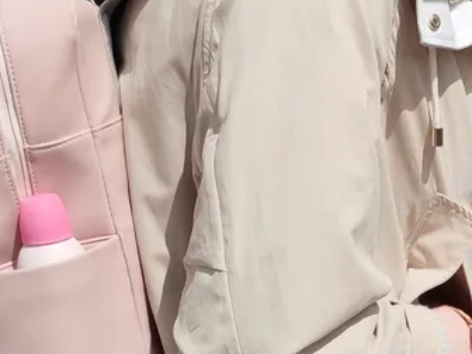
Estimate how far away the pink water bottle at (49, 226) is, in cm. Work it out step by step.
Opposite edges: (49, 192), (49, 265)
Real size ≈ 6.8 cm
Size in the image = 265 − 192 = 73 px
Focal length ≈ 1400 px
Depth = focal length × real size ÷ size in the image = 1400 × 6.8 ÷ 73 = 130.4 cm
